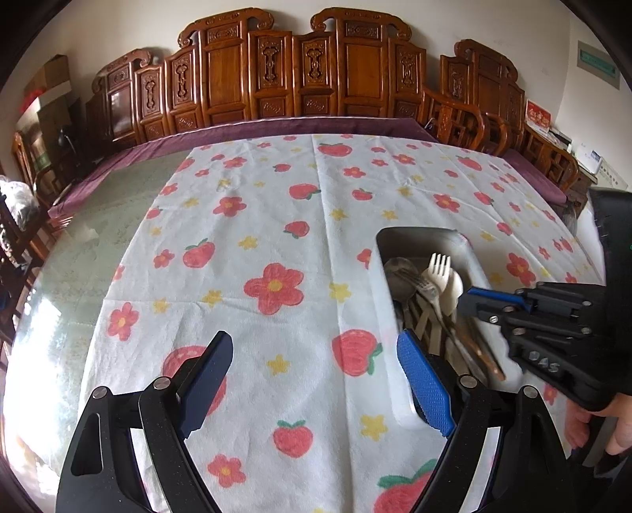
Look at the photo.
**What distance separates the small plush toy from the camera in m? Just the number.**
no small plush toy in view

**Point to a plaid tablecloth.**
not visible

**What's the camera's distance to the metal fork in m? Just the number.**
0.246

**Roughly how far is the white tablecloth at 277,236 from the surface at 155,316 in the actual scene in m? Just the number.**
0.193

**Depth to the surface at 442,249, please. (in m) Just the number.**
0.280

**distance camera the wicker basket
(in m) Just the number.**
not in view

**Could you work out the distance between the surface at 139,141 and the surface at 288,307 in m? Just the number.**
1.484

